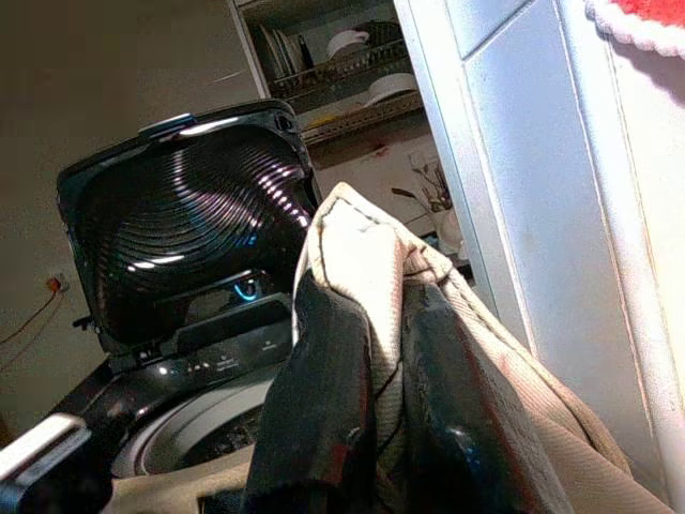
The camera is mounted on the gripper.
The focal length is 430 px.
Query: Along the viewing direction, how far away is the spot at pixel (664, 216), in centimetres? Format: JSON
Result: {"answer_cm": 21.7}
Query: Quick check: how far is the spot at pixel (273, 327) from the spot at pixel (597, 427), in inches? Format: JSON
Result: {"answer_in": 29.5}
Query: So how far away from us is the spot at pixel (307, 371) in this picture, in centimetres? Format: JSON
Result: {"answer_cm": 6.3}
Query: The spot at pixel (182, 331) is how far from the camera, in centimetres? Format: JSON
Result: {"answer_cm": 82.3}
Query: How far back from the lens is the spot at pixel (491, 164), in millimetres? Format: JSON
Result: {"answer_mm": 348}
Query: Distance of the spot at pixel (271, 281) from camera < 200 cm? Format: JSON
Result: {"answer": true}
